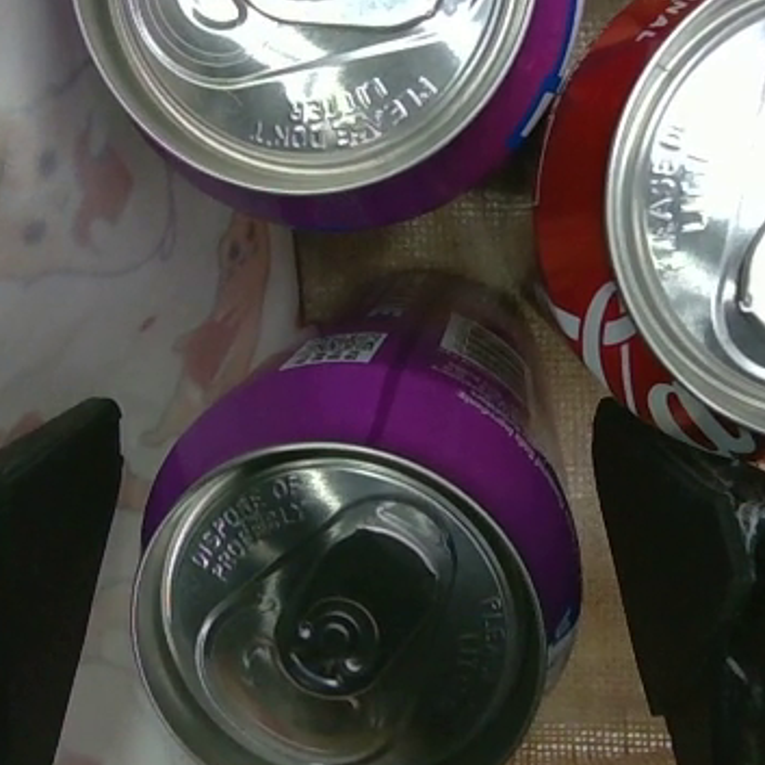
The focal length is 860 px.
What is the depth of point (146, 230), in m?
0.124
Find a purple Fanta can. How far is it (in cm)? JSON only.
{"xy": [356, 607], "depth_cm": 10.4}
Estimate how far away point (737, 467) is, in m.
0.108
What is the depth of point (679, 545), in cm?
11.0
